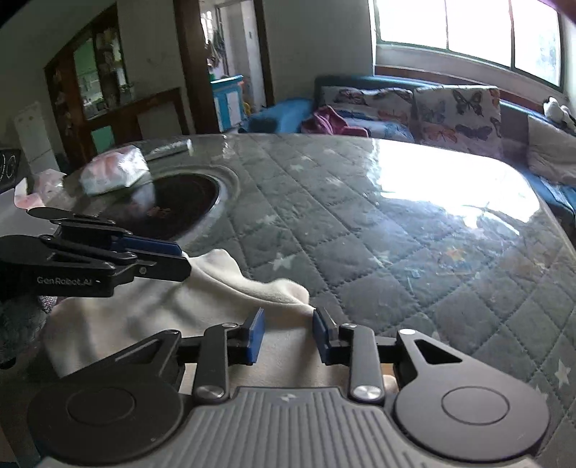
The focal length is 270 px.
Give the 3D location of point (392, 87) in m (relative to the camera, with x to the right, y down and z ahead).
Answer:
(0.686, -1.063, 1.422)

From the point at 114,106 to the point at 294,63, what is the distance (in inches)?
67.96

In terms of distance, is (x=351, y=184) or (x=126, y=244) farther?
(x=351, y=184)

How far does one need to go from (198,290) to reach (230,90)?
334.1cm

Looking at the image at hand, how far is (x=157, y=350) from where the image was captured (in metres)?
0.078

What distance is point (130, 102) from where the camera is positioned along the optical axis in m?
1.853

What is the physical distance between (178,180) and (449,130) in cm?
159.1

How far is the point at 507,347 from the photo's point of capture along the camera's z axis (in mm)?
143

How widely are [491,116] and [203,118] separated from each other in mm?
2346

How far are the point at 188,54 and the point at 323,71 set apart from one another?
1.217 m

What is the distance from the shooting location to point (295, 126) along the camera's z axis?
1372 mm

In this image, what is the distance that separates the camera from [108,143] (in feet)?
10.332

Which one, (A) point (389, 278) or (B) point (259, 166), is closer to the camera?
(A) point (389, 278)

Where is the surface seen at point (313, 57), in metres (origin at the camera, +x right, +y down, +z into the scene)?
(0.185, -1.385, 1.561)

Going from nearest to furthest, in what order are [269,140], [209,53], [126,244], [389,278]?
1. [126,244]
2. [389,278]
3. [269,140]
4. [209,53]

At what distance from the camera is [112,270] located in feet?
0.420

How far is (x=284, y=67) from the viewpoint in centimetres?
166.9

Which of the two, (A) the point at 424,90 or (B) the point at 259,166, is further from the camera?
(A) the point at 424,90

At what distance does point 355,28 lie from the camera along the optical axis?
1.327 m

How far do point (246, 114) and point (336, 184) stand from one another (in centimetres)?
378.1

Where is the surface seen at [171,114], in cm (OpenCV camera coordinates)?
(-110.9, -130.4, 216.4)

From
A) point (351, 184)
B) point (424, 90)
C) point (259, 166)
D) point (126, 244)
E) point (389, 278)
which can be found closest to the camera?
point (126, 244)

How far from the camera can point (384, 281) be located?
8.34 inches
